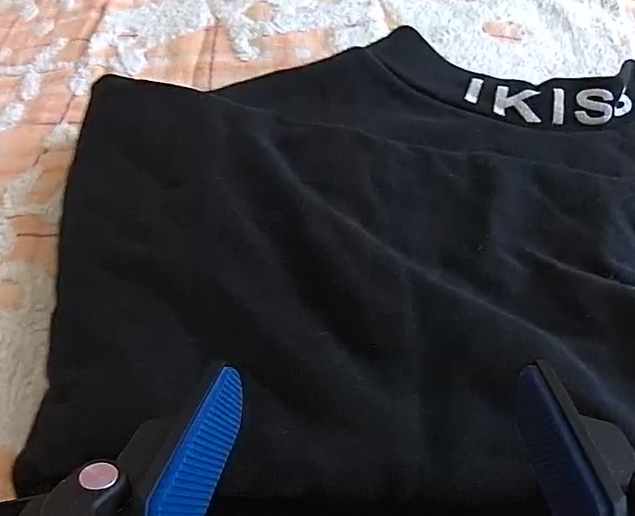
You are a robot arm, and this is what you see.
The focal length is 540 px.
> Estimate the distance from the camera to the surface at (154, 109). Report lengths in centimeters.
19.5cm
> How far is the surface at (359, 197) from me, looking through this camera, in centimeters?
18.5cm
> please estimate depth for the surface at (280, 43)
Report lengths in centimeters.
27.6cm
